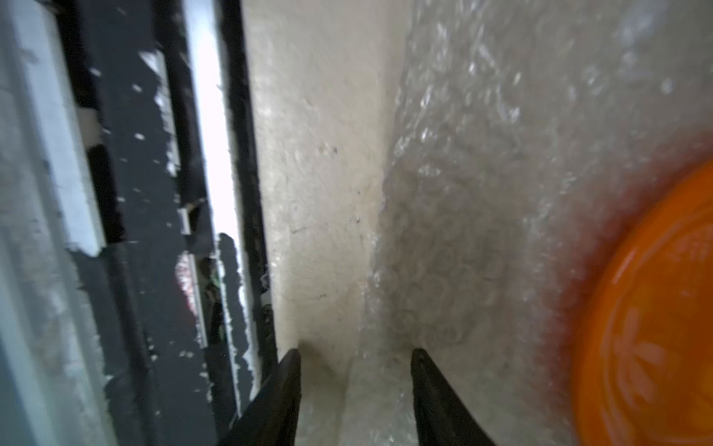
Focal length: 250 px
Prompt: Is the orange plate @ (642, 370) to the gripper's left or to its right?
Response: Right.

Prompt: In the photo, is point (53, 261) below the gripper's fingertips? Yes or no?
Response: No.

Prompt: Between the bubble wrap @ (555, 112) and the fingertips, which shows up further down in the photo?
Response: The fingertips.

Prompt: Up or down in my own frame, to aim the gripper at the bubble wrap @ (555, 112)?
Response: Up.

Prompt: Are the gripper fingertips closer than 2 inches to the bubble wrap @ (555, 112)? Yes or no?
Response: No.

